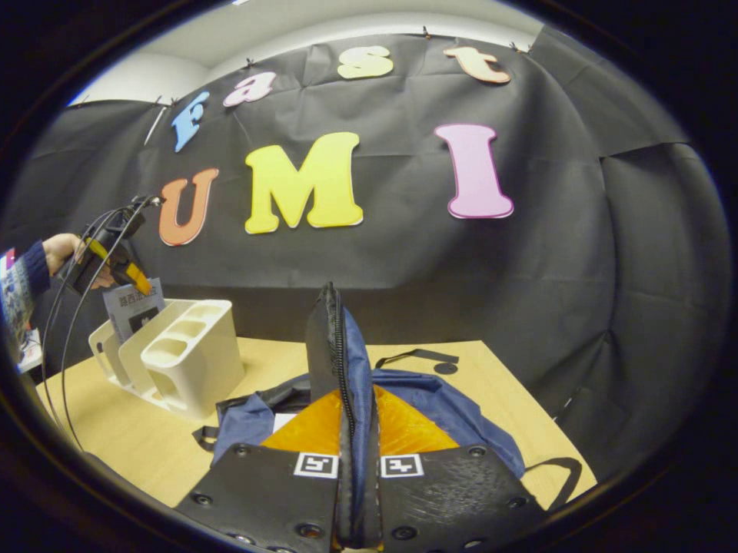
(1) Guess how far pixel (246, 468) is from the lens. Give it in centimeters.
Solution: 4.6 cm
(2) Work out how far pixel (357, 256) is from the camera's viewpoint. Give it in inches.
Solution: 24.9 in
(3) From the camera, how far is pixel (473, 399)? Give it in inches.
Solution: 15.6 in
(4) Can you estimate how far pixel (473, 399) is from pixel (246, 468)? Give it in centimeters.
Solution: 46.6 cm
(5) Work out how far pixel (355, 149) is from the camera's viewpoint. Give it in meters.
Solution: 0.601 m
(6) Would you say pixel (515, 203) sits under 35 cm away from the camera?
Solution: no
